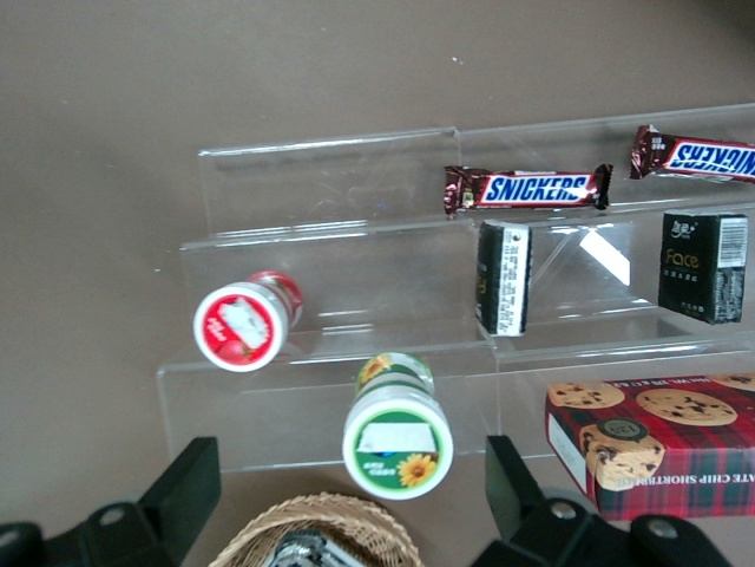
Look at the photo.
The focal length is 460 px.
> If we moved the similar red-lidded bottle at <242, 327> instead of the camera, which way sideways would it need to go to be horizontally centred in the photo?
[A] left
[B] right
B
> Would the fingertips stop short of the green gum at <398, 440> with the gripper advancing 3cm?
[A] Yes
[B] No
A
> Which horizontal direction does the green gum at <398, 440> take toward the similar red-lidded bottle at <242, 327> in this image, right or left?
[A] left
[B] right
A
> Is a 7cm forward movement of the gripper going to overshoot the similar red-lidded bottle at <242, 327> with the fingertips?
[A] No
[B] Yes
A
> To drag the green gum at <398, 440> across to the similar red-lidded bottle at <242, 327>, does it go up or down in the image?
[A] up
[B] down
A
